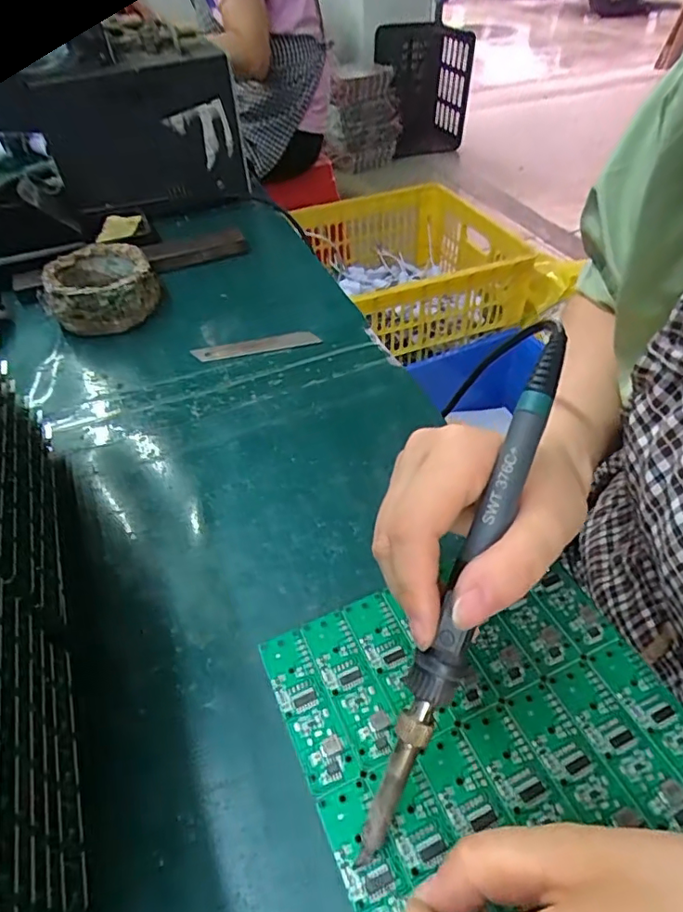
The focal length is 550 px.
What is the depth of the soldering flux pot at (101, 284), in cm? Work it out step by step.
Endpoints: (41, 289), (161, 289)
Physical size ≈ 10.0 cm
Apparent size = 161 - 41 = 120 px
Distance from the camera = focal length · physical size / apparent size = 550 · 10.0 / 120 = 45.8 cm
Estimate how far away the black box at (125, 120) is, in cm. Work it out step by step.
Endpoints: (50, 154), (236, 114)
Physical size ≈ 19.1 cm
Apparent size = √((236 - 50)² + (154 - 114)²) = 190 px
Distance from the camera = focal length · physical size / apparent size = 550 · 19.1 / 190 = 55.3 cm
